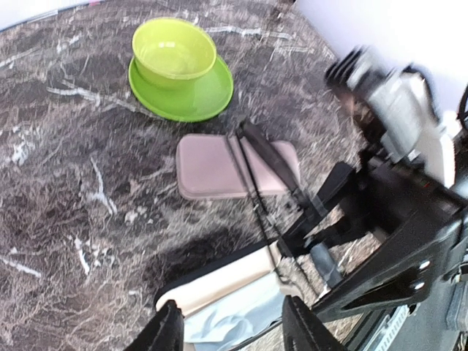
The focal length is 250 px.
Along the line the hand is pointing, how far ahead of the fingertips does the light blue cloth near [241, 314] lie?

~4.1 inches

Along the line the hand is pointing, how far ahead of the fingertips does the green bowl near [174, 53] lie?

~12.5 inches

Along the line the hand is pointing, how far ahead of the fingertips does the saucer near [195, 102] lie?

~11.1 inches

Give the lateral move that would center the gripper on the green bowl.

left: 3.3 inches

Looking at the image, how far left or right of the fingertips is the saucer?

left: 1.9 inches

Sideways distance, fingertips to the light blue cloth?

right: 0.5 inches

From the wrist camera's point of view, how high or low is the green bowl relative to the gripper's aim?

up: 4.6 inches

